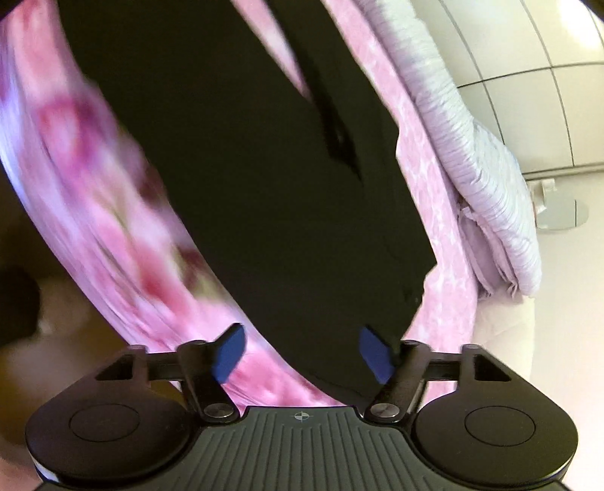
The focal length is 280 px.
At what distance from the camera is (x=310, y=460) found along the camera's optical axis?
46mm

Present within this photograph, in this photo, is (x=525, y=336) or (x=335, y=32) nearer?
(x=335, y=32)

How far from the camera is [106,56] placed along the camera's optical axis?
0.476 ft

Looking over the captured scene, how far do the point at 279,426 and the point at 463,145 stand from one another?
809 mm

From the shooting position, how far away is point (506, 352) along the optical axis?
2.376 ft

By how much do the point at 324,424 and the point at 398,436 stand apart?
0.016 m

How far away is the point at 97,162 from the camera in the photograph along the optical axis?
16.0cm

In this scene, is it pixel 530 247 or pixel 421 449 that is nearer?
pixel 421 449

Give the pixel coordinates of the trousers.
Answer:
(264,159)

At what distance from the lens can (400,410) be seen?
6.0 centimetres

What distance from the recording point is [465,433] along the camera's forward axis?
47 millimetres

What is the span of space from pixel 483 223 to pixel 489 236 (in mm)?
41

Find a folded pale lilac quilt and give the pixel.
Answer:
(487, 181)

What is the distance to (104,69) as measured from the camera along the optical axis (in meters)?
0.147

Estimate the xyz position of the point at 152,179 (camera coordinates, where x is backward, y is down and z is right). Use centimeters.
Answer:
(-18.4, -6.4, -10.2)

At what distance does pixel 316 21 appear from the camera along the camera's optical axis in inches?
13.45

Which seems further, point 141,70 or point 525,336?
point 525,336

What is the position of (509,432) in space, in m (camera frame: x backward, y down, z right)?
(-0.043, 0.037, 0.048)

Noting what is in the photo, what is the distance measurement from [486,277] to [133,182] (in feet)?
3.049
